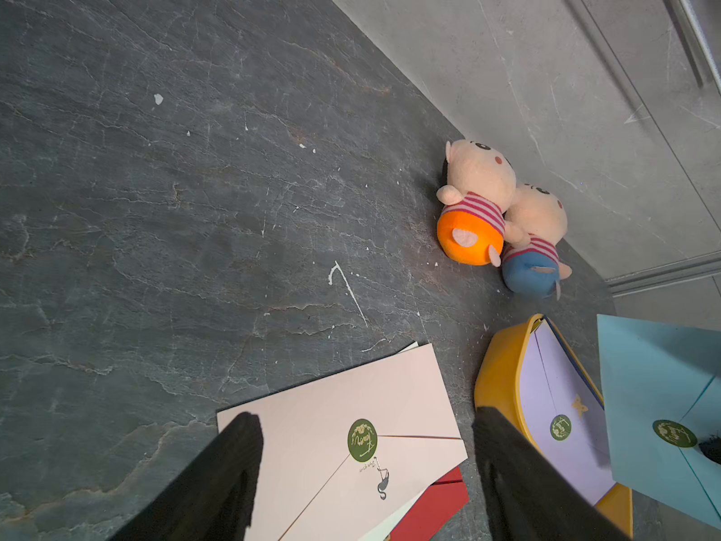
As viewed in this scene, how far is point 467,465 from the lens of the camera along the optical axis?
329 mm

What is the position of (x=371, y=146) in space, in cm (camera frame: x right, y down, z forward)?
(1.5, -15.5, 39.7)

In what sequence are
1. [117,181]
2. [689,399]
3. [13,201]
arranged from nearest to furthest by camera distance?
[13,201] → [117,181] → [689,399]

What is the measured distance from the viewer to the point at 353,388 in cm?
27.9

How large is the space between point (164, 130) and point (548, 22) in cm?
53.5

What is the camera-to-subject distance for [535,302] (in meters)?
0.52

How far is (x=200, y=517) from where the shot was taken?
6.7 cm

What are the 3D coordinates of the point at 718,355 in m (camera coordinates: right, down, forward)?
(0.305, 0.068, 0.253)

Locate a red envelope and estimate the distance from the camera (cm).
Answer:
(440, 499), 29.6 cm

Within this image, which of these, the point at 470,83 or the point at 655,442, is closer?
the point at 655,442

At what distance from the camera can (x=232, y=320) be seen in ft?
0.79

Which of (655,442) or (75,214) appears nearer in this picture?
(75,214)

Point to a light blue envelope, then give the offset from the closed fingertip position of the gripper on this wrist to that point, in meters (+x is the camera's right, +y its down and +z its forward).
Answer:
[647,375], offset (0.278, 0.049, 0.196)

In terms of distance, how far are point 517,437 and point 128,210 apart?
0.27 m

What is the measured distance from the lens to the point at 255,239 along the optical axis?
26.9 centimetres

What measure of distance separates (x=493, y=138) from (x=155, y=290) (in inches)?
24.01

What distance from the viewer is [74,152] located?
213mm

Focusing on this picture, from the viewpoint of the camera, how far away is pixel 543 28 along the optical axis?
0.44 metres

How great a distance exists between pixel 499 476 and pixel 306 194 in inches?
11.04
